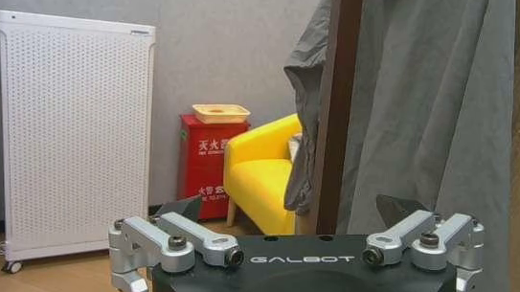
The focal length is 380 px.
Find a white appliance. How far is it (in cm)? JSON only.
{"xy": [76, 75], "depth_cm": 153.2}
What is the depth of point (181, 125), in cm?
214.9
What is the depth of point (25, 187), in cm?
154.2
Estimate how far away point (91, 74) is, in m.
1.56
